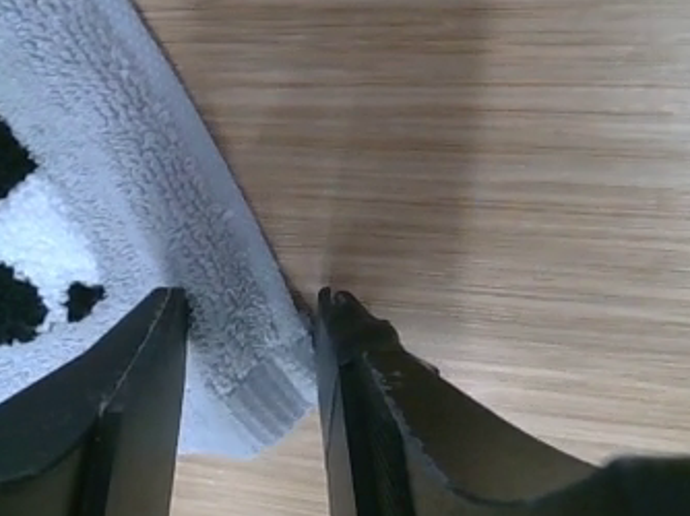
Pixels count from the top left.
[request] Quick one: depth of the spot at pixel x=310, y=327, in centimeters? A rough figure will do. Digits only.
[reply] 15
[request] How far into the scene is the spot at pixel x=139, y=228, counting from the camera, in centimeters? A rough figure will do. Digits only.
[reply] 14
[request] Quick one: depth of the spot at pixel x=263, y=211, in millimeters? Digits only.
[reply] 142
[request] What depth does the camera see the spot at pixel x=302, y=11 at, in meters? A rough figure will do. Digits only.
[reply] 0.12
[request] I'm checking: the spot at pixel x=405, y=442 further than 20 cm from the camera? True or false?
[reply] False.
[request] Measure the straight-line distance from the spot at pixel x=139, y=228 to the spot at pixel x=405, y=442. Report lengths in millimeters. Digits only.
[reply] 75
